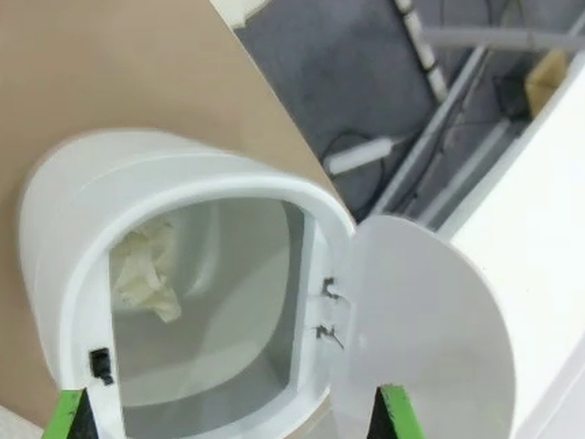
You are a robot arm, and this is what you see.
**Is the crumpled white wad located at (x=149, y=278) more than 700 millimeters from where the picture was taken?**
No

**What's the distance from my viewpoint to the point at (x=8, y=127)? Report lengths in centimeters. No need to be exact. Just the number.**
23

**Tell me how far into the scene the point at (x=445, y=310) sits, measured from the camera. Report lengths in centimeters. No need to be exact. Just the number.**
15

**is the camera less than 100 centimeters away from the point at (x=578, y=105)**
Yes

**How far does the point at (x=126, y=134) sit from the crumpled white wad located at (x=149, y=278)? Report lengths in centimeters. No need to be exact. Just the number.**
9

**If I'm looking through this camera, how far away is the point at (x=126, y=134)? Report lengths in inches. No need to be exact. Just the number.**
10

